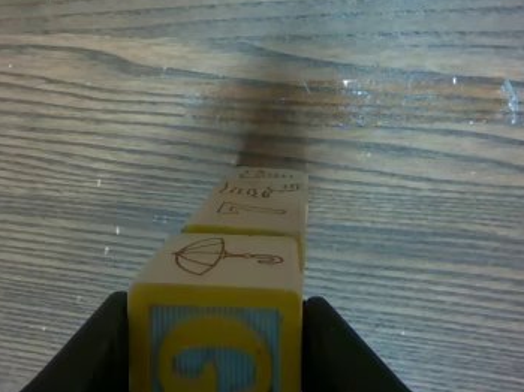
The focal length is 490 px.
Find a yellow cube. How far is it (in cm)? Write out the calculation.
Position in the image: (214, 310)
Edges: (131, 323), (301, 323)
Span in pixels = 301 - 131 = 170 px
Actual span: about 2.9 cm
Distance from the camera = focal length * actual span / span in pixels = 490 * 2.9 / 170 = 8.4 cm
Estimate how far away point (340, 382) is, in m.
0.066
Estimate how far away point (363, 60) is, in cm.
19.3
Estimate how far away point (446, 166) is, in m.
0.193
